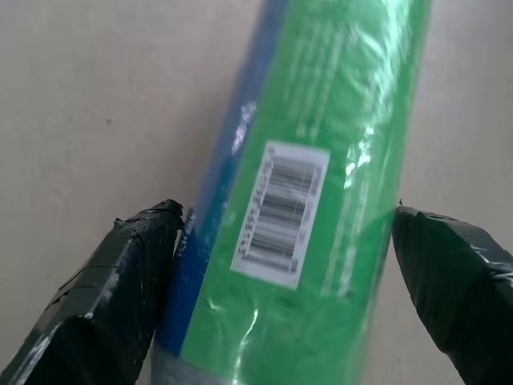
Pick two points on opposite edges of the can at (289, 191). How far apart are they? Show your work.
True size ≈ 4.6 cm
Opposite edges: (207, 174), (392, 213)
Apparent size = √((392 − 207)² + (213 − 174)²) = 189 px
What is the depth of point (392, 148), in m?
0.077
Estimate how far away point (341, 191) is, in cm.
6.9
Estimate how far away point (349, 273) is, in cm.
6.9
